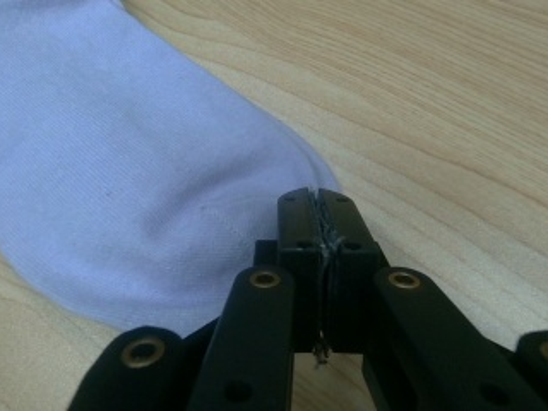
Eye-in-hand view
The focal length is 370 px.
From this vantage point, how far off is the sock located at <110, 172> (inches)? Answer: It's roughly 3.7 inches from the lens.
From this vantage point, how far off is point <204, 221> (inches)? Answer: It's roughly 3.6 inches from the lens.
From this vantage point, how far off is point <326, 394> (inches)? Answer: It's roughly 3.9 inches from the lens.
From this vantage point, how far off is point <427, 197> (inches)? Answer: It's roughly 4.7 inches from the lens.
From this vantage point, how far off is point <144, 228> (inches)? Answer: It's roughly 3.5 inches from the lens.
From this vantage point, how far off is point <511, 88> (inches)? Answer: It's roughly 5.3 inches from the lens.
